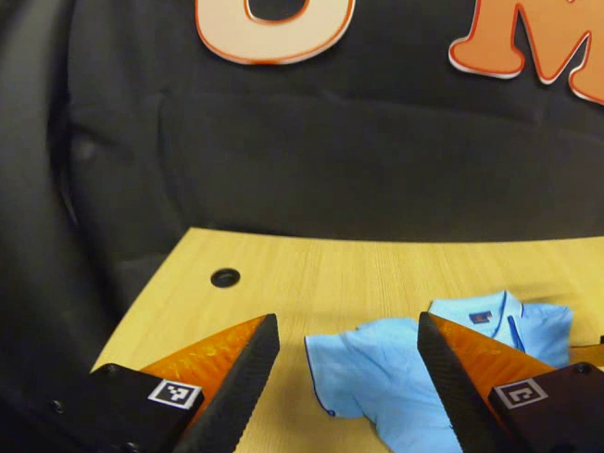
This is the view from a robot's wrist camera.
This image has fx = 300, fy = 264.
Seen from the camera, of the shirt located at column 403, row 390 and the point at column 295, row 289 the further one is the point at column 295, row 289.
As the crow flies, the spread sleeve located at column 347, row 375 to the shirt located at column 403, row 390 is seven centimetres.
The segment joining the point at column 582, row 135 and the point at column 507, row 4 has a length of twenty-nine centimetres.
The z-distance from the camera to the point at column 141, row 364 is thirty-three centimetres.
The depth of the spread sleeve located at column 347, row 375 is thirty-three centimetres.
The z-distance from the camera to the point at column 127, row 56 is forty-three centimetres.
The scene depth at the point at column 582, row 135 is thirty-one centimetres.
